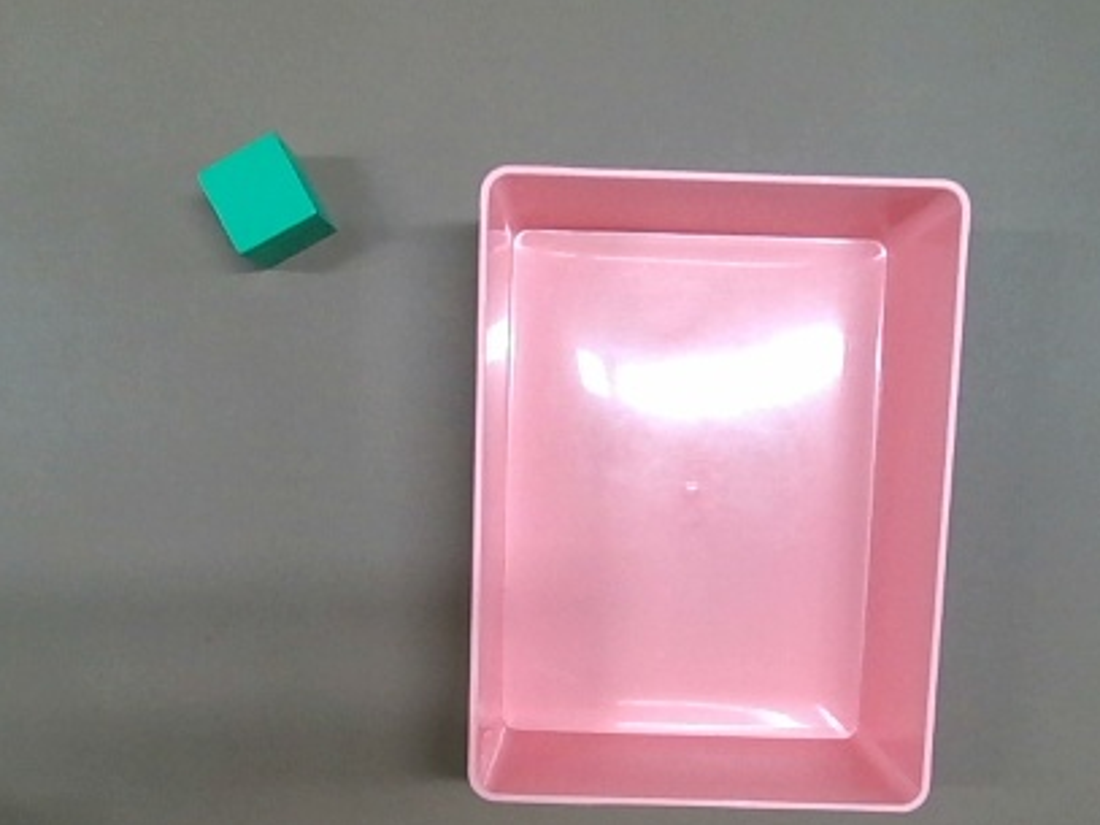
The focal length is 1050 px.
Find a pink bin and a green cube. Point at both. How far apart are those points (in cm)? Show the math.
Pink bin: at (722, 355), depth ~ 61.3 cm
Green cube: at (271, 215), depth ~ 55.9 cm
Difference across the image ~ 25.8 cm
Depth difference = 61.3 - 55.9 = 5.4 cm
Total distance = sqrt(difference across the image**2 + depth difference**2) = sqrt(25.8**2 + 5.4**2) = 26.4 cm
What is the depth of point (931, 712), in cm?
54.2
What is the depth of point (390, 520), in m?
0.628
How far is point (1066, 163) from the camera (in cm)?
59.7
